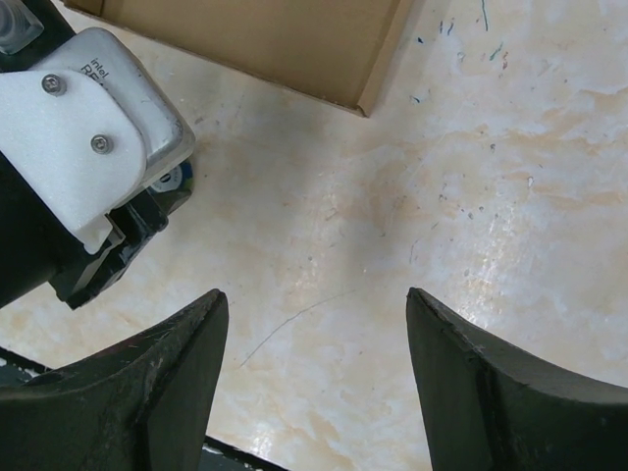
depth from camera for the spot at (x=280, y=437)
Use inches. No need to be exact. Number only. 12
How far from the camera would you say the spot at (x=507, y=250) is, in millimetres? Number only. 256
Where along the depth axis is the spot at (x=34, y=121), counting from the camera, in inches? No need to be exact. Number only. 5
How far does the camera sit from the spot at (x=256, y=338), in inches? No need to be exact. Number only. 12
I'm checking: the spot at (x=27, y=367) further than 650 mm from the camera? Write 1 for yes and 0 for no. 0
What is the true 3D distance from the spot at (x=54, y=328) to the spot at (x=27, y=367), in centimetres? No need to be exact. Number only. 5
